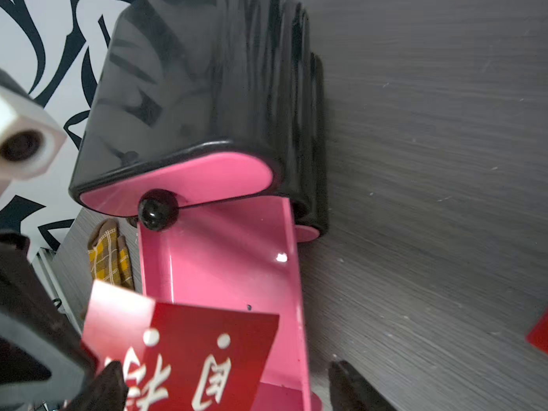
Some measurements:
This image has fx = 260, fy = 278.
How wide is the black knob, for grasping purposes in cm? Just the number. 2.9
Quick one: depth of the red postcard in cm? Just the number. 12.6
which is deeper the pink drawer or the black knob pink drawer
